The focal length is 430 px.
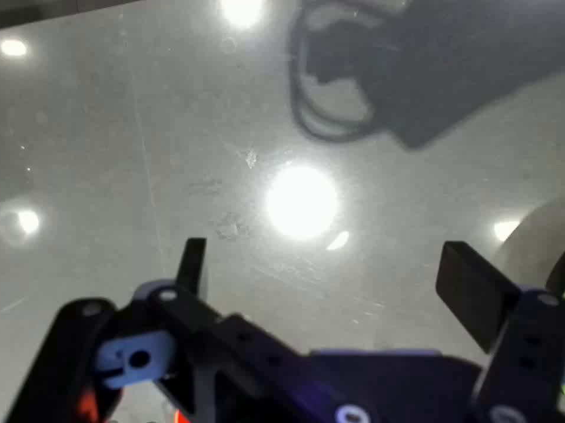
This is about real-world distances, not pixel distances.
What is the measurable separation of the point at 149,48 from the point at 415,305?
38.9cm

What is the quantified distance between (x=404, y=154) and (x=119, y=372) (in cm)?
37.2

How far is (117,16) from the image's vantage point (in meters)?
0.448

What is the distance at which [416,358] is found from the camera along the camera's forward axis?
98 mm

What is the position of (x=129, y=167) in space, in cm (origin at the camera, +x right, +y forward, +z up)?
(-17.6, 48.2, 5.0)

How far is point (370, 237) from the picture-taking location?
0.453 metres

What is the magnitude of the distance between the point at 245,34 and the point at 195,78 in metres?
0.068

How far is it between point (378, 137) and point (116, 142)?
286 millimetres

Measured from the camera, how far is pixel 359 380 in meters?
0.088

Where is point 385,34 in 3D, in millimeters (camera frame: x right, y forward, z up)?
(95, 410, 165)

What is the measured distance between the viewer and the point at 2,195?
1.702ft

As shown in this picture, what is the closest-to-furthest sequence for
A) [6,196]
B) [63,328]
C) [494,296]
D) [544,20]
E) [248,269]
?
[63,328]
[494,296]
[544,20]
[248,269]
[6,196]

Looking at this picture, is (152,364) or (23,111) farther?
(23,111)

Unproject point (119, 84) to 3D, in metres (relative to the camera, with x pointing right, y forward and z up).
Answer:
(-0.179, 0.463, 0.140)

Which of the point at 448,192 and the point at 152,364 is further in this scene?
the point at 448,192

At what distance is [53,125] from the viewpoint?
0.486m

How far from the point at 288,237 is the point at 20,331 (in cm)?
39.4

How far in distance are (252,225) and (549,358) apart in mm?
390

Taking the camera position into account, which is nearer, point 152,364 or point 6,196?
point 152,364

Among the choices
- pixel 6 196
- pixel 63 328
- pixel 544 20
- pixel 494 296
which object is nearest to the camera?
pixel 63 328

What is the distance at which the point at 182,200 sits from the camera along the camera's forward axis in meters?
0.479

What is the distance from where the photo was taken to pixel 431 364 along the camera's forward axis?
0.096 metres

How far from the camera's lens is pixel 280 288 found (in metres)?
0.482
